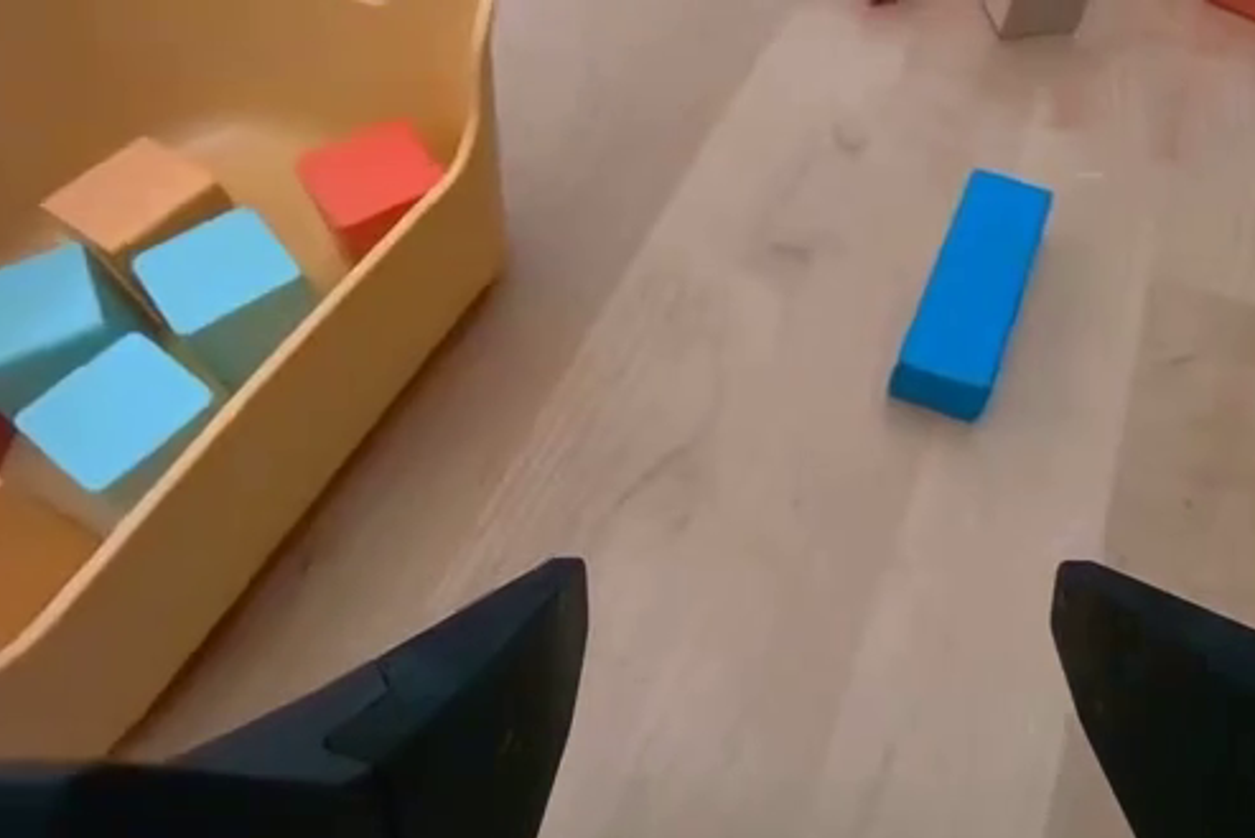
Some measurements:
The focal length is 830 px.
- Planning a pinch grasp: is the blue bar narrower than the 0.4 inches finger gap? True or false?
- False
